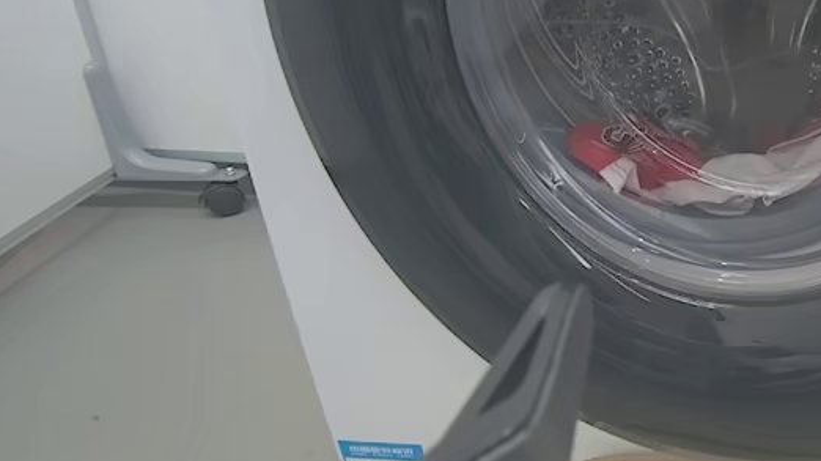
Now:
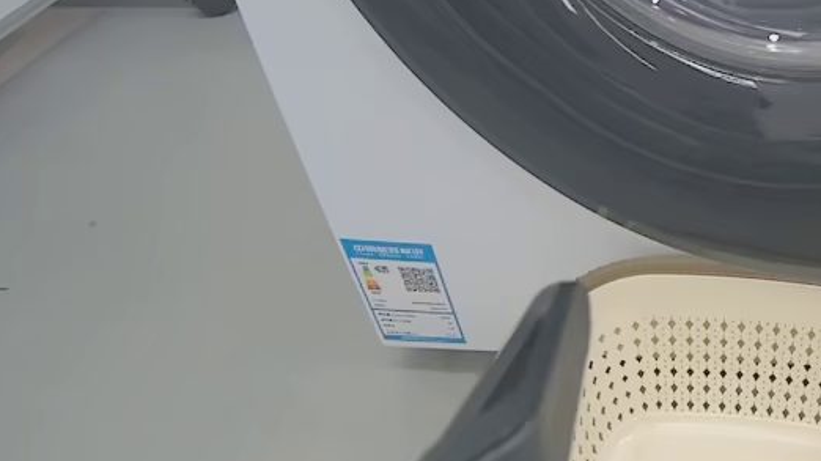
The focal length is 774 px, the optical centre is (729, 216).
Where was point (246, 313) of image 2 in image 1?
out of view
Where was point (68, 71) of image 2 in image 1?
[83, 270]
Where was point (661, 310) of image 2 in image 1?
out of view
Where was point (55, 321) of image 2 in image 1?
out of view
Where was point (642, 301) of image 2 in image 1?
out of view
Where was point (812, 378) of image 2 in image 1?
out of view
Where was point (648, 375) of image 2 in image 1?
out of view
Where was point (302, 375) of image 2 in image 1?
out of view
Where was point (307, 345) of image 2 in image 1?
out of view
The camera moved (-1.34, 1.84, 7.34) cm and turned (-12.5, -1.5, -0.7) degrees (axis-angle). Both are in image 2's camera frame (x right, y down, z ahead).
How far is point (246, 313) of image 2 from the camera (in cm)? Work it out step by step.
Match in image 1: out of view, so can't triangulate
Depth ≈ 57.9 cm
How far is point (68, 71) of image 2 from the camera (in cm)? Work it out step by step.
Match in image 1: (83, 270)
Lens distortion: too large to triangulate
Depth ≈ 78.1 cm
